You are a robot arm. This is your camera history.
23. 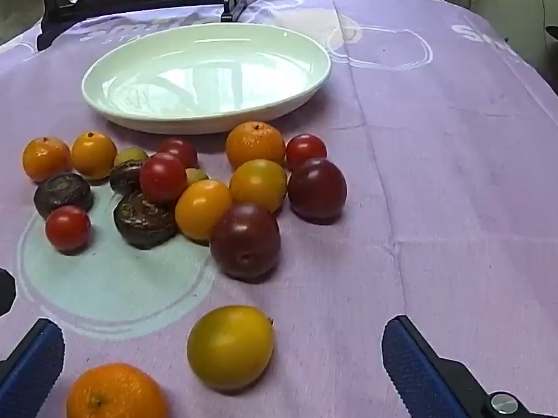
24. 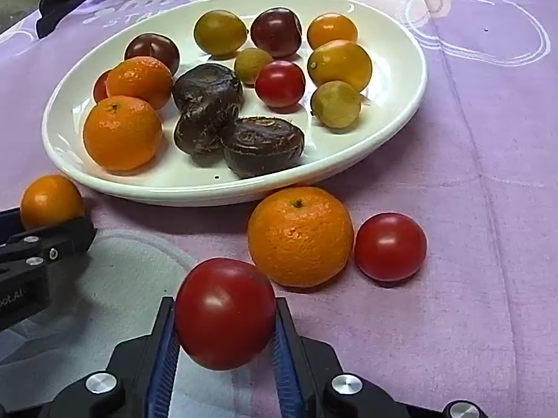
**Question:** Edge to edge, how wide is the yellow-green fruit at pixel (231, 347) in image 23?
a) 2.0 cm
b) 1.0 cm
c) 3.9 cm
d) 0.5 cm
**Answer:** c

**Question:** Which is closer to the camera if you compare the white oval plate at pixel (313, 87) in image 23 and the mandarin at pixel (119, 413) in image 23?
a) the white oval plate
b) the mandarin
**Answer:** b

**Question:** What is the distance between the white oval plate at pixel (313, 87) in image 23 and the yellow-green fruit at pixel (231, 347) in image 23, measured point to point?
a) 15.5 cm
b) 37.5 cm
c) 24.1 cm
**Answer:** c

